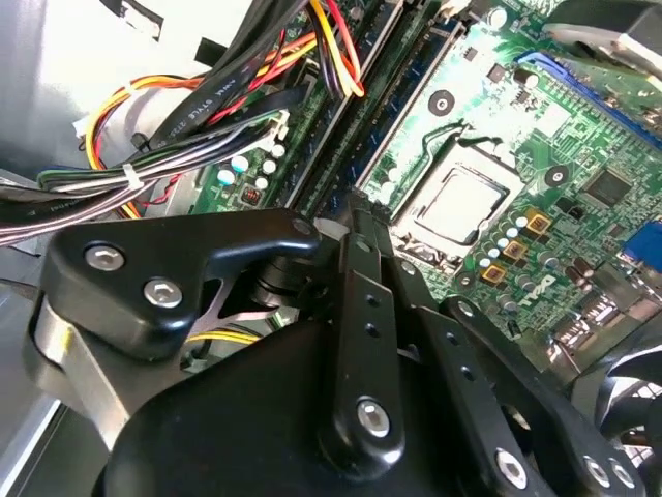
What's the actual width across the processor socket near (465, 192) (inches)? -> 2.2
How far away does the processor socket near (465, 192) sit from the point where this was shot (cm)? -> 20.3
